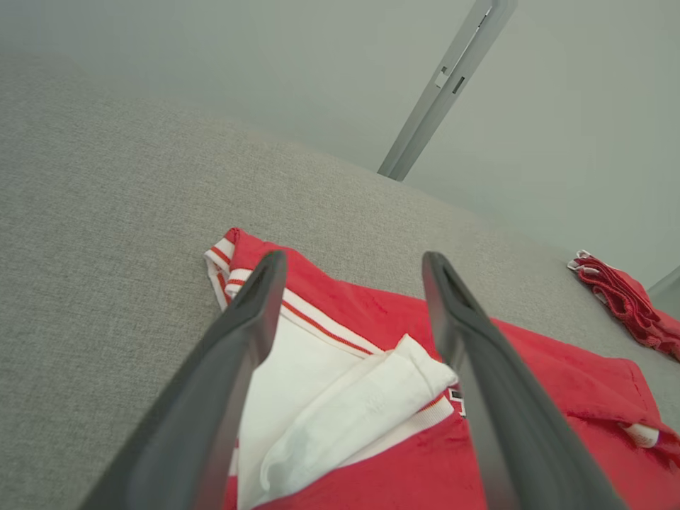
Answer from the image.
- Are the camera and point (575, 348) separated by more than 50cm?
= no
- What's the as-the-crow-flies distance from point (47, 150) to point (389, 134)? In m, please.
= 0.633
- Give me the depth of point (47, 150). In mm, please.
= 243
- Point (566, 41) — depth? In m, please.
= 0.653
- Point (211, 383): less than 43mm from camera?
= no
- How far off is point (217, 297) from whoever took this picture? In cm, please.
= 21.9
